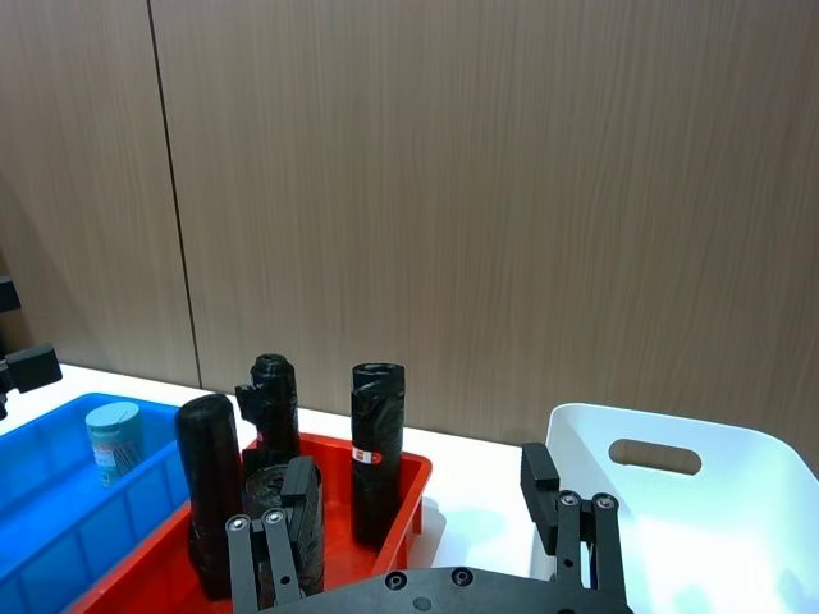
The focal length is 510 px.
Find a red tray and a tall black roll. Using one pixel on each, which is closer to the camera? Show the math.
Red tray: at (155, 581), depth ≈ 36.4 cm
Tall black roll: at (376, 399), depth ≈ 41.5 cm
Depths: 36.4 < 41.5
Closer to the camera: red tray
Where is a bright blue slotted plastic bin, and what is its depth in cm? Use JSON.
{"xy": [69, 527], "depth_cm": 37.9}
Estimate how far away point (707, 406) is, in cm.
53.1
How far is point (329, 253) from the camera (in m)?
0.616
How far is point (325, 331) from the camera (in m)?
0.651
